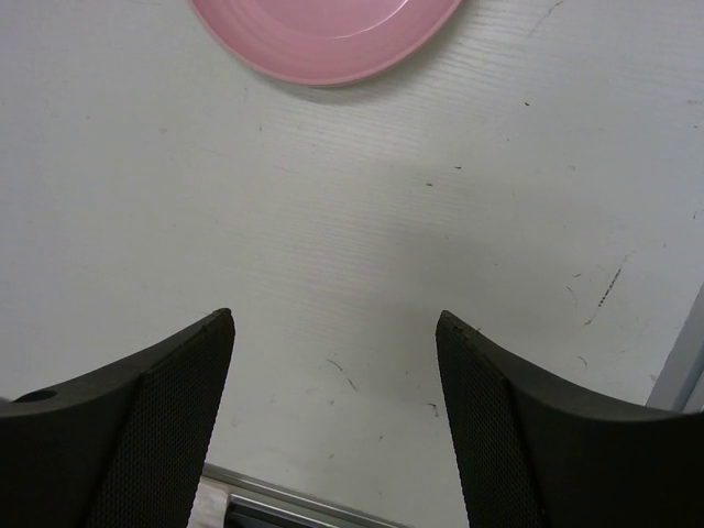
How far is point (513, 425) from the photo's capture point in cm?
7.8

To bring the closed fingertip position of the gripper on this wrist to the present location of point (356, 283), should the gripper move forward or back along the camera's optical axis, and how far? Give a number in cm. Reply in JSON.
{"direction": "forward", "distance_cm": 18.2}

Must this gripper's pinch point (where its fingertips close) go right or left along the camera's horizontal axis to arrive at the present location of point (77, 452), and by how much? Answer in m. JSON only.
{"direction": "left", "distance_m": 0.036}

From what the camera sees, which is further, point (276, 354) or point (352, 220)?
point (276, 354)

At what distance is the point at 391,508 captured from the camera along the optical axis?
15.31 inches

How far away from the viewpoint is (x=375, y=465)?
37.8cm

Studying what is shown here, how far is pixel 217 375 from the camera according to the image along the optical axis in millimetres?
131

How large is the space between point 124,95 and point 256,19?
0.12 metres

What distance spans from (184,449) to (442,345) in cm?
7.9

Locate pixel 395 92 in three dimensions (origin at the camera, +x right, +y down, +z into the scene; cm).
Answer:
(2.9, -11.8, 28.6)

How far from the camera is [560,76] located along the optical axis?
0.869ft

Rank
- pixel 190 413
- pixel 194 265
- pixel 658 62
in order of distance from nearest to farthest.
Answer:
1. pixel 190 413
2. pixel 658 62
3. pixel 194 265

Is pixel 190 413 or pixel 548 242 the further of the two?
pixel 548 242

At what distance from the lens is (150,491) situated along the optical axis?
3.47 inches

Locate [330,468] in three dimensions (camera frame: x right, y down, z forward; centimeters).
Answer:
(-2.0, 17.9, 38.8)

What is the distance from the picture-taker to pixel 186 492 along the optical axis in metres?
0.11

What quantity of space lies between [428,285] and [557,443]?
261mm

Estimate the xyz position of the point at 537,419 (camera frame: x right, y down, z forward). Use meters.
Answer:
(0.029, 0.024, 0.068)

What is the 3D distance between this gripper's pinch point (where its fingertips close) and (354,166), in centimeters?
18.1

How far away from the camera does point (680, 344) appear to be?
0.982 ft

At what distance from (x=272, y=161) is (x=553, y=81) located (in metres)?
0.20

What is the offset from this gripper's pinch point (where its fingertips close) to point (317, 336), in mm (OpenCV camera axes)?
(-22, 37, 202)

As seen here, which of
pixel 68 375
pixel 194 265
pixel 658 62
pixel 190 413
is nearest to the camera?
pixel 190 413

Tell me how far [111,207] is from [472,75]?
29.6 cm

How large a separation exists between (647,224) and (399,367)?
0.20 m

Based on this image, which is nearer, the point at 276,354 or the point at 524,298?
the point at 524,298

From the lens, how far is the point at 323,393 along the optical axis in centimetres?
36.6
